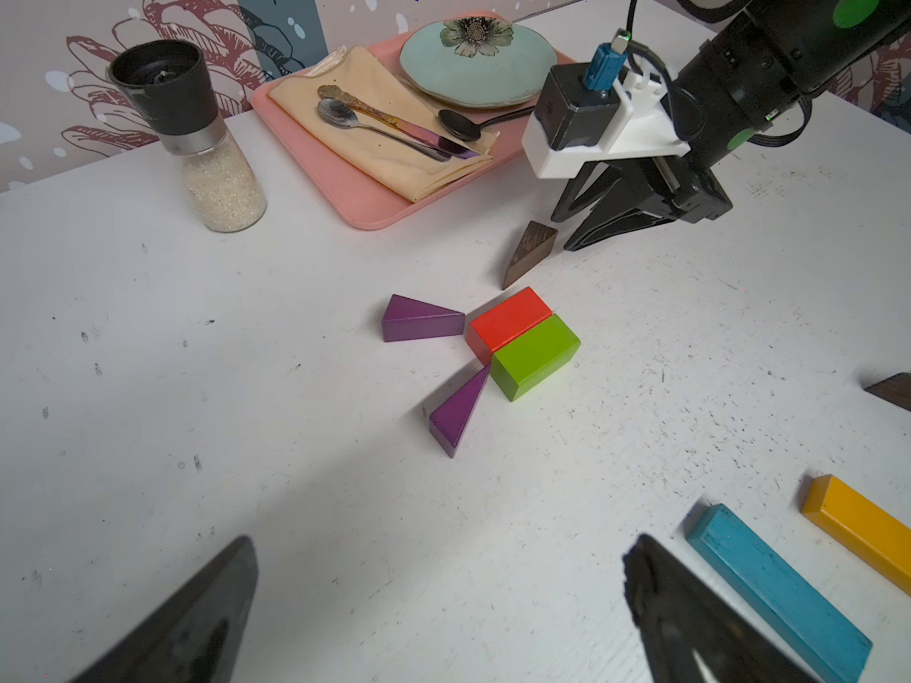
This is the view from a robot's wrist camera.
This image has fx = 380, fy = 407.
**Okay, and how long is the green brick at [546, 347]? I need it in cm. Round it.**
Approximately 7cm.

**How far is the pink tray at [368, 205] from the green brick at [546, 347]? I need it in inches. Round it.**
Approximately 9in.

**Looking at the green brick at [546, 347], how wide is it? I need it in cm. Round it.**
I'd say 3cm.

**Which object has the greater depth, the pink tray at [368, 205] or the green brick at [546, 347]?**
the pink tray

